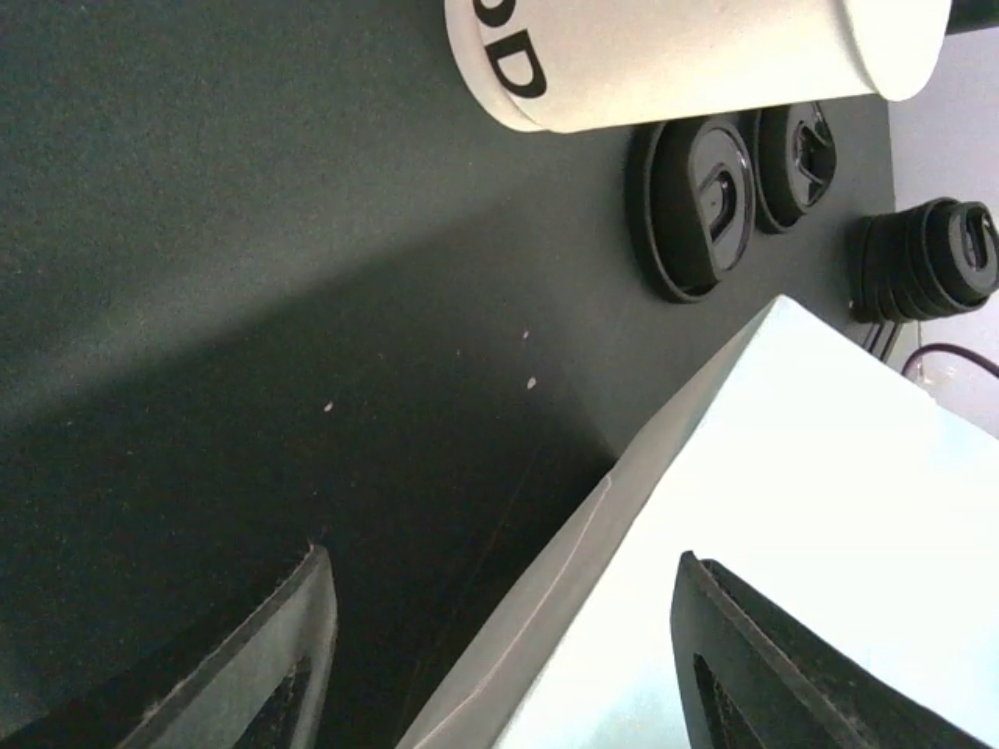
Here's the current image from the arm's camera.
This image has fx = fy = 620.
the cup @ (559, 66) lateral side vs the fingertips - Right.
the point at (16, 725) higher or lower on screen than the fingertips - Lower.
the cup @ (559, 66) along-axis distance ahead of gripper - 10.7 cm.
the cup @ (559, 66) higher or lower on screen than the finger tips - Higher.
